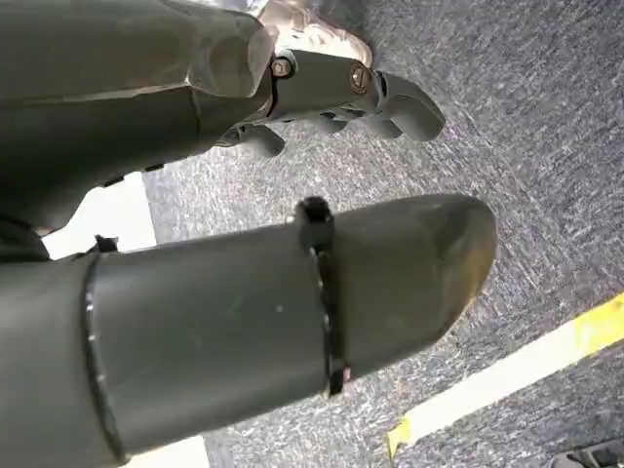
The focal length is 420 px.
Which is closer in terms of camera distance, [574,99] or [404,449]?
[574,99]

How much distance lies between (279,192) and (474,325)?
1.403ft

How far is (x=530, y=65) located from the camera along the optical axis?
461 millimetres

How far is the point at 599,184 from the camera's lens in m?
0.409

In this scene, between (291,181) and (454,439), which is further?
(291,181)

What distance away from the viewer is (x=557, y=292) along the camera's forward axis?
17.03 inches

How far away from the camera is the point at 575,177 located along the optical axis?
425 millimetres

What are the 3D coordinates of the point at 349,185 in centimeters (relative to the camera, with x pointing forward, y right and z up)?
(64.9, 5.9, 7.5)

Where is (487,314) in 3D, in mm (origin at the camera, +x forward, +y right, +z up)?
(488, 210, -96)

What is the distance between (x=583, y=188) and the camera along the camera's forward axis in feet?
1.373

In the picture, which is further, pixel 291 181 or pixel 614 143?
pixel 291 181

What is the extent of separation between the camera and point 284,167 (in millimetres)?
773

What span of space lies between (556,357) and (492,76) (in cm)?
33.2

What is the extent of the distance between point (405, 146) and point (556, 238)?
0.762 feet

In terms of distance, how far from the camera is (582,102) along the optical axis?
0.422 m

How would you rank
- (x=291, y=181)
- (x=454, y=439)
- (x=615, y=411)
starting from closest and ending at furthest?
(x=615, y=411), (x=454, y=439), (x=291, y=181)

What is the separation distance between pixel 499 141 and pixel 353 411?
436mm

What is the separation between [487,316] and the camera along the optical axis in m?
0.486

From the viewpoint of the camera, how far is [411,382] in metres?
0.559

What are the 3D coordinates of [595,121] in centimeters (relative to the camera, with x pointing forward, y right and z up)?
(41.3, 29.3, 11.7)

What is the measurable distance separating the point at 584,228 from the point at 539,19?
24.0cm

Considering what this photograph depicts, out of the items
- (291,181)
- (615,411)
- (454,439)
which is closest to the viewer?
(615,411)

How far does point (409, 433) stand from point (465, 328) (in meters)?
0.175
